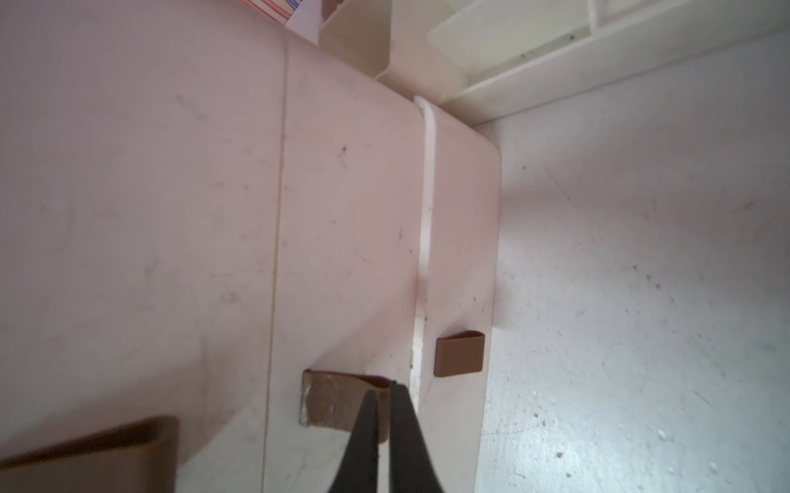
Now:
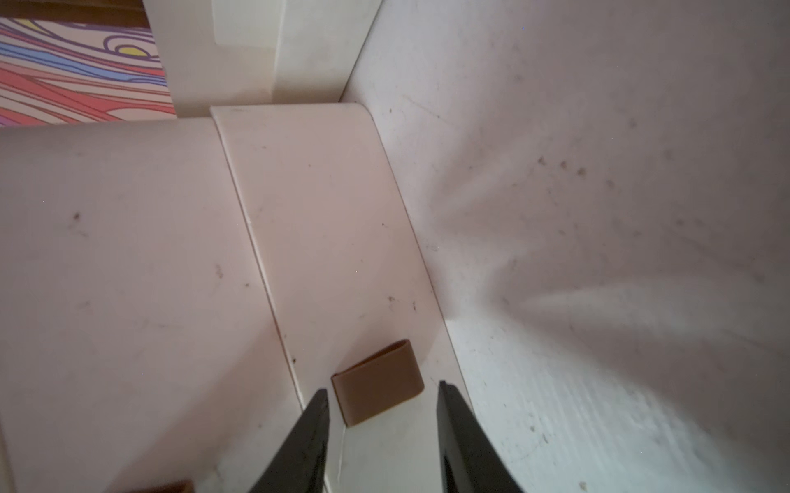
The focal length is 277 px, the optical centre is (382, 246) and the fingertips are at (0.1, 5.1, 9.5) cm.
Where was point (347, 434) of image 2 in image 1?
[433, 381]
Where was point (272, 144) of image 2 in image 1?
[453, 153]
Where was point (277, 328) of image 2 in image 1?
[417, 291]
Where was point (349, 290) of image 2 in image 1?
[459, 283]
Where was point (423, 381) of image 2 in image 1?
[482, 365]
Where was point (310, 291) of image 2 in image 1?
[442, 274]
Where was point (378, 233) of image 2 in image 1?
[482, 250]
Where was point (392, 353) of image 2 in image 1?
[474, 338]
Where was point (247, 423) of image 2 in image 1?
[385, 350]
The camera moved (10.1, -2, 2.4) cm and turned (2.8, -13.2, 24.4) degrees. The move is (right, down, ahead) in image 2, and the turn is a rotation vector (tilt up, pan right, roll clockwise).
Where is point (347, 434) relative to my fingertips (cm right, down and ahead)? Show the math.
Match in image 1: (433, 381)
Lens distortion: small
Corrected for the turn = (433, 381) rotated by (-2.8, 13.2, -24.4) degrees = (567, 360)
Disparity in x = 567 - 347 = 220 px
Pixels from centre = 567 - 382 = 185 px
Depth = (focal length × move right - pixels from centre × move ahead) / disparity = (277 × 10.1 - 185 × 2.4) / 220 = (2797.7 - 444) / 220 = 2353.7 / 220 = 10.7 cm
Right of the camera ≈ -1.4 cm
Down from the camera ≈ 6.8 cm
Offset = (right, down, depth) - fingertips = (-1.4, 6.8, 10.7) - (0.1, 5.1, 9.5) = (-1.5, 1.7, 1.2) cm
Is that point where the fingertips would close? no
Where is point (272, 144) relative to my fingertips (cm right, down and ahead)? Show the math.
Match in image 1: (453, 153)
Lens distortion: small
Corrected for the turn = (453, 153) rotated by (-2.8, 13.2, -24.4) degrees = (476, 126)
Disparity in x = 476 - 272 = 204 px
Pixels from centre = 476 - 382 = 94 px
Depth = (focal length × move right - pixels from centre × move ahead) / disparity = (277 × 10.1 - 94 × 2.4) / 204 = (2797.7 - 225.6) / 204 = 2572.1 / 204 = 12.6 cm
Right of the camera ≈ -5.0 cm
Down from the camera ≈ -4.3 cm
Offset = (right, down, depth) - fingertips = (-5.0, -4.3, 12.6) - (0.1, 5.1, 9.5) = (-5.1, -9.4, 3.1) cm
Is that point where the fingertips would close? no
